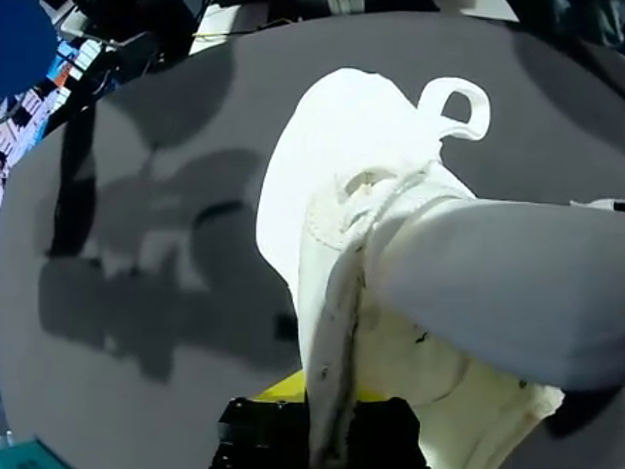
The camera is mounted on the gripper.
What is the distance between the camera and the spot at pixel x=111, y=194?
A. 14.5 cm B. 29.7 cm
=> B. 29.7 cm
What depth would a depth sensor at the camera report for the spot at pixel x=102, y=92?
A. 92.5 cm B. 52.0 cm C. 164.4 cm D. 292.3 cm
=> C. 164.4 cm
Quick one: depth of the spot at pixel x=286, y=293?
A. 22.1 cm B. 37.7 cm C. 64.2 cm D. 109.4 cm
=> A. 22.1 cm
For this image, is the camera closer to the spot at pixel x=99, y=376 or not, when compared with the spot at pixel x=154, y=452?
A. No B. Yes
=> A. No
